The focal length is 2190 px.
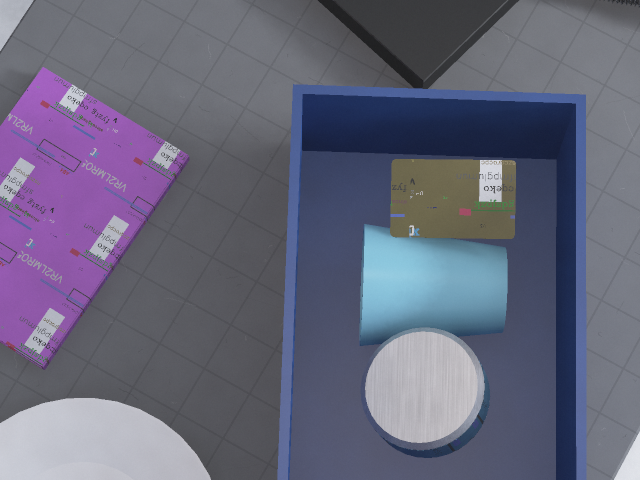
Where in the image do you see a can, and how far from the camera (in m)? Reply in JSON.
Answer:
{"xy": [425, 392], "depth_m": 1.476}

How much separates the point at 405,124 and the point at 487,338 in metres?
0.16

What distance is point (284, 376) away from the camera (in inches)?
56.56

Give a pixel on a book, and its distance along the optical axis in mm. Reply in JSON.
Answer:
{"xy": [69, 207], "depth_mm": 1584}

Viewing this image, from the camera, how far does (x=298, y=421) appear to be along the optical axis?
1.55m

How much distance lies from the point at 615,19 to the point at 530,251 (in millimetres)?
195

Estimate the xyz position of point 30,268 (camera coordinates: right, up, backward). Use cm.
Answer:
(-20.7, -2.0, -157.1)

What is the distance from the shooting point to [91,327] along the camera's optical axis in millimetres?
1569

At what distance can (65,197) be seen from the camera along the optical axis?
158.7cm

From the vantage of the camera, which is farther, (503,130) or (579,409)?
(503,130)

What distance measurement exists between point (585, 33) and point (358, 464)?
14.56 inches

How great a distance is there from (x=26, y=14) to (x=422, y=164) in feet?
1.11

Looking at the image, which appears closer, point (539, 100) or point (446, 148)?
point (539, 100)

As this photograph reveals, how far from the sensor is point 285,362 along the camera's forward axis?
4.723ft

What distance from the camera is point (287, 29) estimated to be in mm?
1638

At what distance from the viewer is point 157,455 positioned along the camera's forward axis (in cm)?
152.9

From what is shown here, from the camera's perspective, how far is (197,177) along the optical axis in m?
1.60

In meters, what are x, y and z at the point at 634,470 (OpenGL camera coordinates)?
(0.356, -0.261, -2.483)

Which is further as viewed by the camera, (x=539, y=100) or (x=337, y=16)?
(x=337, y=16)
